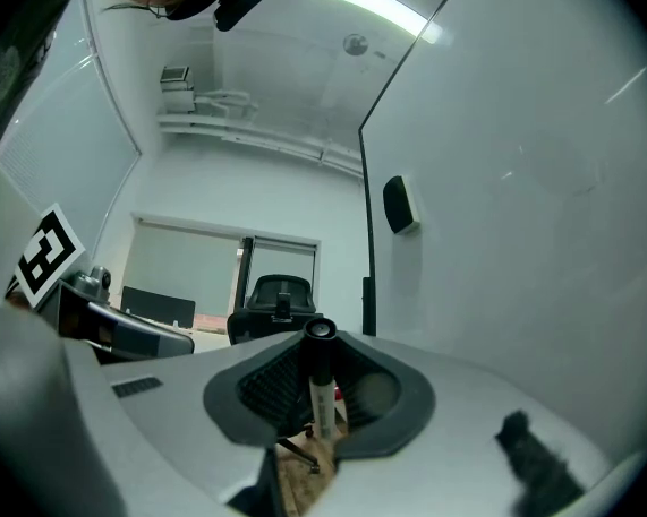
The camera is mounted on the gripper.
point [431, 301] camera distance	23.8 cm
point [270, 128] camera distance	158.9 cm
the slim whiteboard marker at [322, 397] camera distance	10.7 cm
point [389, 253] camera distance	35.5 cm
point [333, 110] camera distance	186.4 cm
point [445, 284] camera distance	21.6 cm
